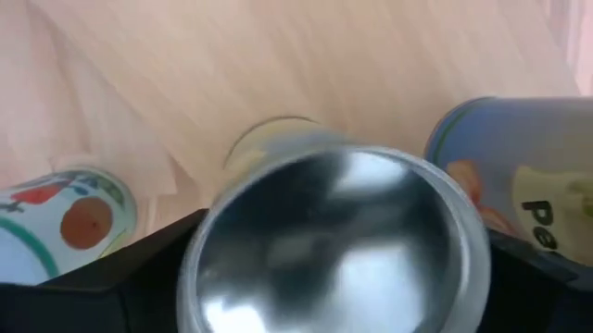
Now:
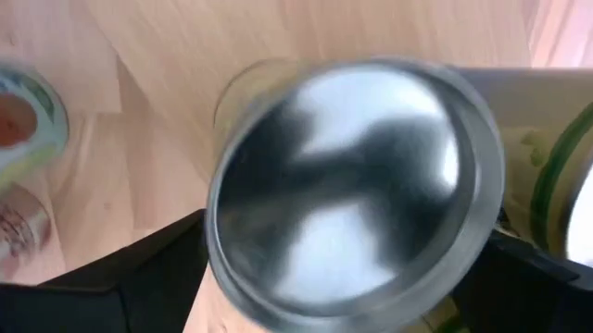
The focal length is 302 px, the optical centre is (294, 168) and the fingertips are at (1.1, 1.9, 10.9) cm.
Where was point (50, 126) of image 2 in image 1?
[122, 214]
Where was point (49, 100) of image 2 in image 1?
[120, 193]
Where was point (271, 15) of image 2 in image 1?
[291, 87]
